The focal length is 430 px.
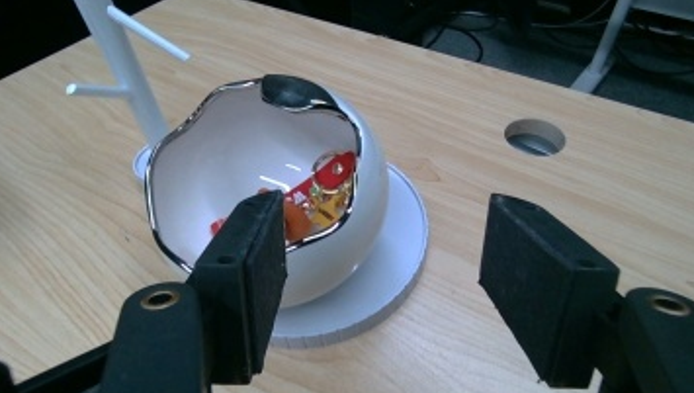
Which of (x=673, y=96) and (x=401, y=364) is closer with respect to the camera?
(x=401, y=364)

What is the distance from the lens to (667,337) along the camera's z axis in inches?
2.30

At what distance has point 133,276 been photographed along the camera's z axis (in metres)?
0.294

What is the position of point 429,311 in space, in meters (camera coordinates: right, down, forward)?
(0.051, 0.071, 0.260)

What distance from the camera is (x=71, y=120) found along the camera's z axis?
16.97 inches

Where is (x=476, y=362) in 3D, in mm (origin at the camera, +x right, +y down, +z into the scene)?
(73, 94, 236)

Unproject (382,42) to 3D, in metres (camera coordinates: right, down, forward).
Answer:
(0.040, -0.175, 0.487)

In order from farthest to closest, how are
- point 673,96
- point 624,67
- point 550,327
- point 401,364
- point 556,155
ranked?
point 624,67, point 673,96, point 556,155, point 401,364, point 550,327

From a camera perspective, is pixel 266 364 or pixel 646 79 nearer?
pixel 266 364

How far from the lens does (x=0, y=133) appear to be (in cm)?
42.5

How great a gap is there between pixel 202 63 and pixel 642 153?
17.43 inches

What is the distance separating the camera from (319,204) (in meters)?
0.279

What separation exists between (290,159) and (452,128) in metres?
0.161

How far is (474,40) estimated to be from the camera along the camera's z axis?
1.708 meters

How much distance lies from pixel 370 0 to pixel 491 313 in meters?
1.398

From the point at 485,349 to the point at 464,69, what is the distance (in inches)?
11.71

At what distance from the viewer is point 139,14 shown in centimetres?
58.9

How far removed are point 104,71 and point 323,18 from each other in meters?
1.170

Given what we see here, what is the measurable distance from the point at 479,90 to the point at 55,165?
399 millimetres

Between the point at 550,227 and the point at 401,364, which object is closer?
the point at 550,227

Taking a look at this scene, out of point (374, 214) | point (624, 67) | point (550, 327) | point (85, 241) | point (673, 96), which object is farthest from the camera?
point (624, 67)

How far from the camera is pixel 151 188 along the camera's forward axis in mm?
238

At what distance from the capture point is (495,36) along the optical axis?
1713 millimetres
